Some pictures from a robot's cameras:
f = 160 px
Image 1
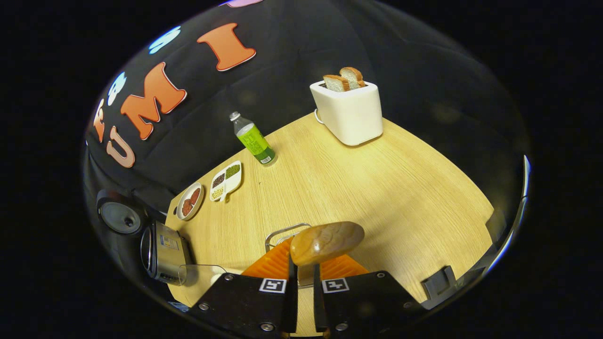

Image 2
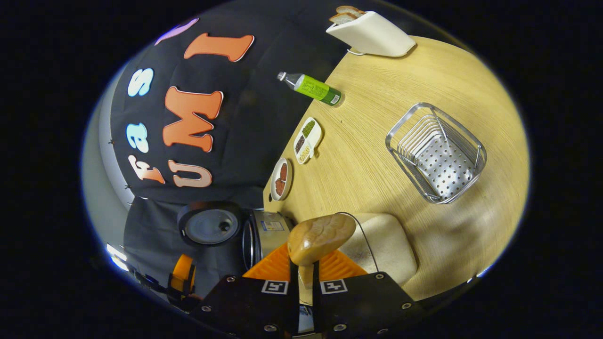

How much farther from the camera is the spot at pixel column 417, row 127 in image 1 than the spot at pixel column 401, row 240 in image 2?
39.1 cm
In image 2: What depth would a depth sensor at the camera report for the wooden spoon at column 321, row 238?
8.7 cm
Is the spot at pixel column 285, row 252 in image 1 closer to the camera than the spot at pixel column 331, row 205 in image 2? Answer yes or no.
yes
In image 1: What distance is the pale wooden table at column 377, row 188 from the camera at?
27.4 cm
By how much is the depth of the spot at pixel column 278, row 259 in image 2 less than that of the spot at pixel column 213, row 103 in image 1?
39.1 cm
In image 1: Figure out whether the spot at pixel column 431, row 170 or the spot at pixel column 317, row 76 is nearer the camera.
the spot at pixel column 431, row 170
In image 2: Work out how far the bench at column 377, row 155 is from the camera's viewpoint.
27.3 cm
